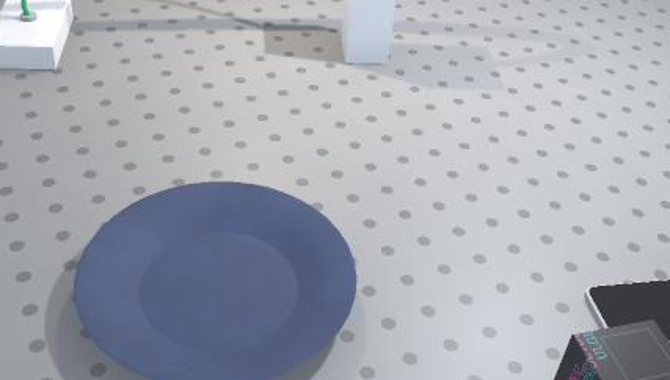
In this picture, how far from the camera is the plate at x=215, y=285 in millimeters? No need to be exact. Answer: Approx. 714 mm
Estimate, in the real 3D scene, the distance from the plate at x=215, y=285 to the point at x=382, y=283. (in millimeters) No need to be exact. Answer: Approx. 148 mm
Depth-wise, the point at x=112, y=247 or the point at x=661, y=346: which comes first? Answer: The point at x=661, y=346
What's the range from the camera to the point at x=565, y=281 in millimeters? No need to be exact. Answer: Approx. 756 mm
how far away is the point at x=382, y=283 from the camera in this shot
(in millimeters) No need to be exact. Answer: Approx. 736 mm
Estimate the camera's range to the point at x=152, y=214. (in millimeters) No need to be exact. Answer: Approx. 755 mm
How far is the point at x=99, y=214 from where the picture was taken in millimeters? No need to be exact. Answer: Approx. 774 mm
How distant is the point at x=661, y=346 from the point at x=99, y=214 in millimeters? No need to be exact. Answer: Approx. 510 mm
